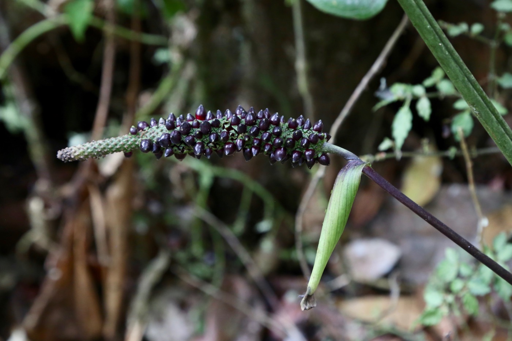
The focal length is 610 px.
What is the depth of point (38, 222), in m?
0.549
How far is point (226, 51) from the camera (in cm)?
52.7
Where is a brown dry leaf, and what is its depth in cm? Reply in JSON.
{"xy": [383, 310], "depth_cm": 47.7}
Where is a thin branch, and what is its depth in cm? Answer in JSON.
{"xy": [334, 132], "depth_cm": 36.5}
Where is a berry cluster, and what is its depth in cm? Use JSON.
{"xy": [216, 138], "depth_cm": 24.4}
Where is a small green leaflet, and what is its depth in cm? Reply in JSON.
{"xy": [402, 125], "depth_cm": 31.6}
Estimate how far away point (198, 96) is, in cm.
54.8
